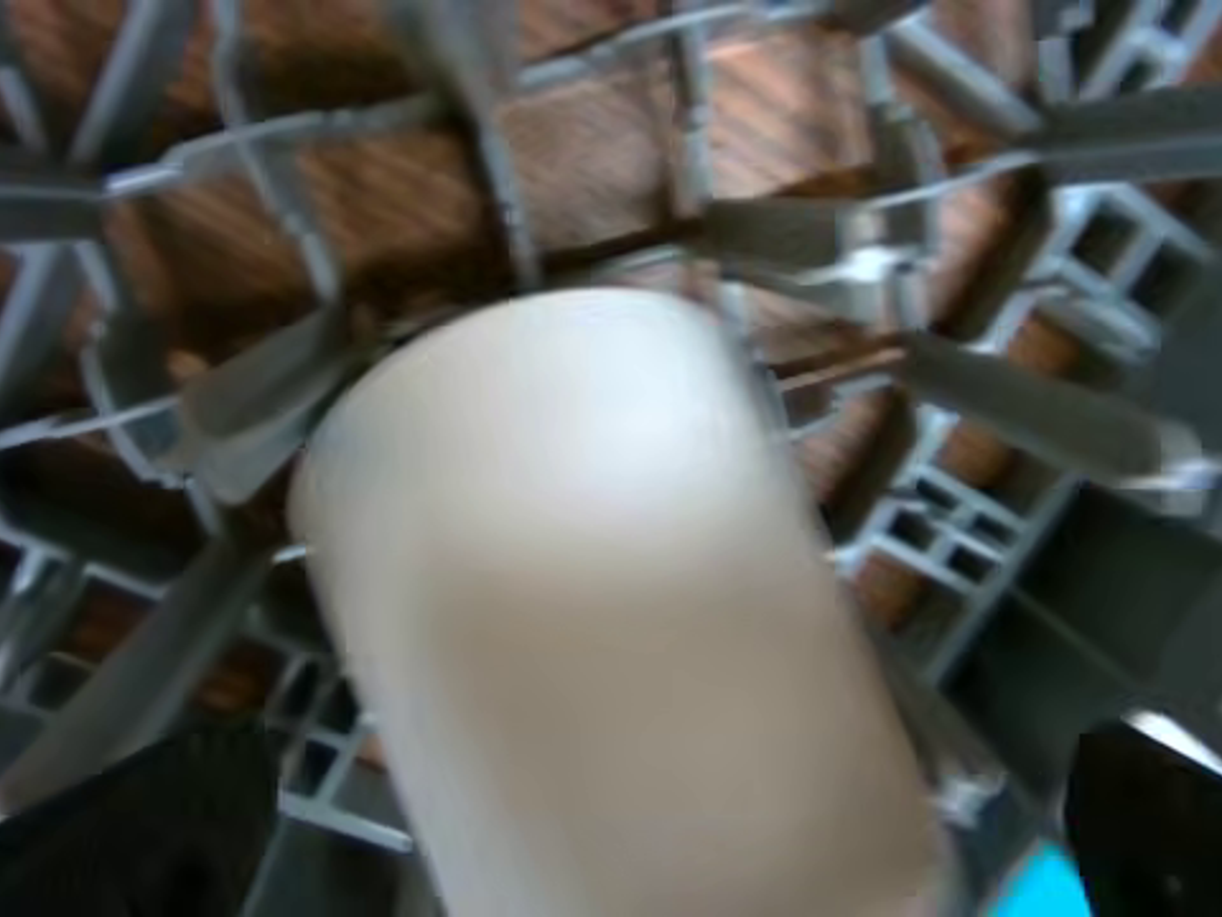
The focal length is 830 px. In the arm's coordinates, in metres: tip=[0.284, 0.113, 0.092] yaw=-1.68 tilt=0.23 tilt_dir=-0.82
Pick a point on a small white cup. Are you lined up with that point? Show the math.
Small white cup: pixel (596, 612)
Spot straight below the gripper: (666, 754)
Gap right in the picture ≈ -0.008 m
Gap up in the picture ≈ 0.017 m
Picture right, in the arm's axes = (cos(yaw), sin(yaw)) = (cos(-1.68), sin(-1.68)) = (-0.109, -0.994)
Picture up, in the arm's axes = (-sin(yaw), cos(yaw)) = (0.994, -0.109)
Move = gap right * picture right + gap up * picture up = -0.008 * (-0.109, -0.994) + 0.017 * (0.994, -0.109) = (0.018, 0.006) m
Target = tip + move = (0.284, 0.113) + (0.018, 0.006) = (0.302, 0.119) m
Distance to move = sqrt(0.018^2 + 0.006^2) = 0.019 m
Lined up (within 0.02 m)? 0.019 < 0.02, so yes
